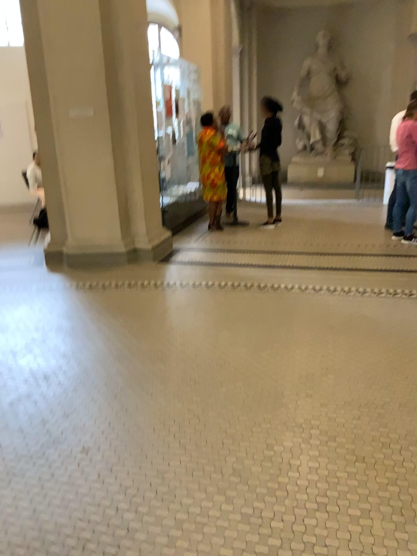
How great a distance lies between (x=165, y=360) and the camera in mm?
2930

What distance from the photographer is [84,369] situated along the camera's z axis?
2.86 metres

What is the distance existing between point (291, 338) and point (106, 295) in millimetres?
1800

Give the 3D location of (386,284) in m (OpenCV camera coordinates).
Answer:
(1.55, 0.07, 4.05)

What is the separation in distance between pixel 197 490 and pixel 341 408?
91 centimetres

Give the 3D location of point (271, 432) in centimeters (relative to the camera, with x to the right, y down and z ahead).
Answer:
(30, 74, 221)

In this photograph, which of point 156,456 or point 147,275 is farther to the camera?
point 147,275

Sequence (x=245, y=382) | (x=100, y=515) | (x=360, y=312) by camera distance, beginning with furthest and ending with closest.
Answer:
1. (x=360, y=312)
2. (x=245, y=382)
3. (x=100, y=515)

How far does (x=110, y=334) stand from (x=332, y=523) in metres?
2.08

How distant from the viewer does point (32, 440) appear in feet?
7.27

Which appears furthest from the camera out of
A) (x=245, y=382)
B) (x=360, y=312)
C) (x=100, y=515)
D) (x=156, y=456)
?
(x=360, y=312)

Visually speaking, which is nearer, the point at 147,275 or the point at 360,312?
the point at 360,312

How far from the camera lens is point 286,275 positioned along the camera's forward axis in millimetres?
4379

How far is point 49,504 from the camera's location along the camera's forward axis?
1.83m

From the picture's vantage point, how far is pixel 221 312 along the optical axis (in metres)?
3.66

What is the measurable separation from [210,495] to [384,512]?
660 millimetres

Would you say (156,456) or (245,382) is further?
(245,382)

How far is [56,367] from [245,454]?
1.41m

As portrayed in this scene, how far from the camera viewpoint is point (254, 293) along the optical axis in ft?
13.4

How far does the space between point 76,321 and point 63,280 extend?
116 centimetres

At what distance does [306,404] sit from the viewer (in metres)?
2.43

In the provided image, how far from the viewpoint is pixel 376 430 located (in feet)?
7.21

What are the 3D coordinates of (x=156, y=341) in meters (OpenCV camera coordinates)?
(-0.37, 0.45, 3.21)
